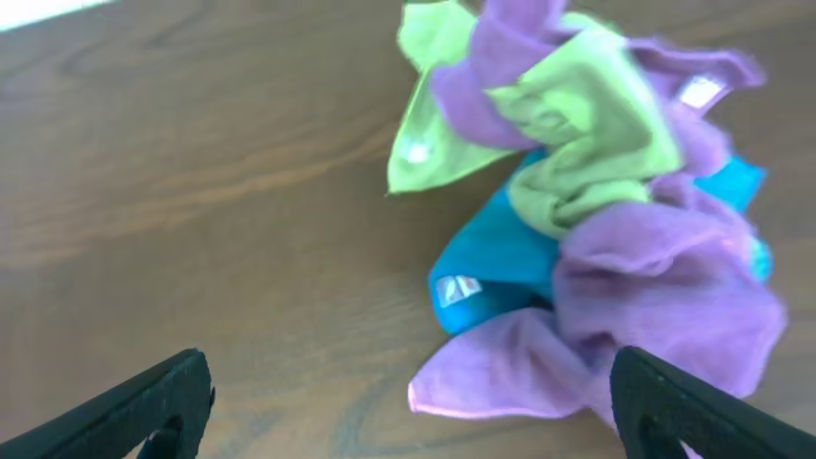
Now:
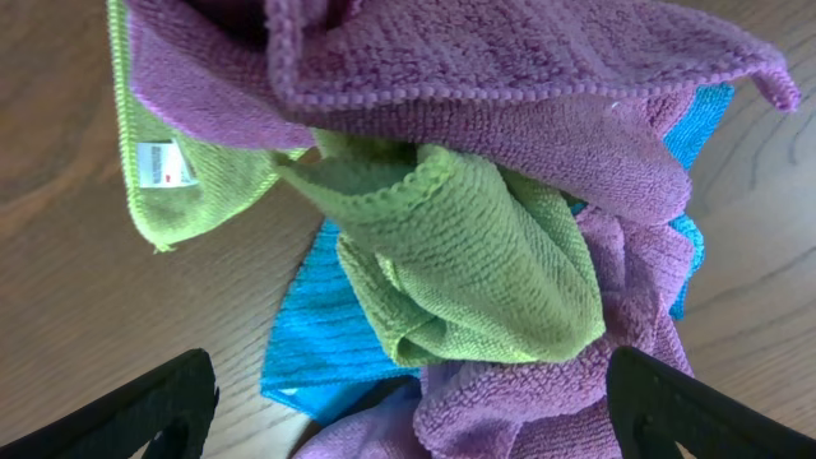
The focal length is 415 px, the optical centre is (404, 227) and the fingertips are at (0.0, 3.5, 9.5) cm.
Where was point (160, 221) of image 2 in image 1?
[403, 170]
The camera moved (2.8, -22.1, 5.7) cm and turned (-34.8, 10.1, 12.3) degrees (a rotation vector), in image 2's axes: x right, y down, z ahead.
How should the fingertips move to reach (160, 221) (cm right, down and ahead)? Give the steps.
Match in image 1: (403, 170)
Lens distortion: small
Without the rotation = (403, 170) rotated by (34.8, -10.1, -12.3) degrees = (262, -146)
Disparity in y = -146 - 221 = -367 px
Pixels from centre = -146 - 227 = -373 px
Depth = (focal length * move down - pixels from centre * move ahead) / disparity = (415 * (-22.1) - (-373) * 5.7) / (-367) = (-9171.5 - (-2126.1)) / (-367) = -7045.4 / (-367) = 19.2 cm
Right of the camera = (x - centre x) * depth / focal length = (160 - 404) * 19.2 / 415 = -11.3 cm
Down from the camera = (y - centre y) * depth / focal length = (221 - 227) * 19.2 / 415 = -0.3 cm
From the fingertips = (right, down, depth) - fingertips = (-11.3, -0.3, 19.2) - (0.0, 3.5, 9.5) = (-11.3, -3.8, 9.7) cm
Between the fingers? no
